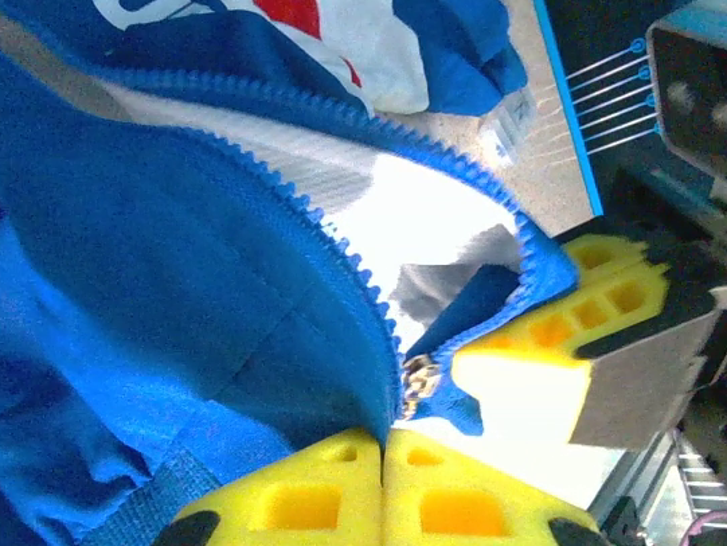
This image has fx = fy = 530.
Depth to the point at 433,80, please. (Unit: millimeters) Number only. 379
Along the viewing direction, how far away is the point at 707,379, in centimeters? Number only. 15.8
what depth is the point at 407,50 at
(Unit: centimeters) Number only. 36.4
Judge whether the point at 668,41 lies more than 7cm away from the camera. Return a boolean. True
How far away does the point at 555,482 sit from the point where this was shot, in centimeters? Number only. 43.6
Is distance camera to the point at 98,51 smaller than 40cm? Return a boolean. True
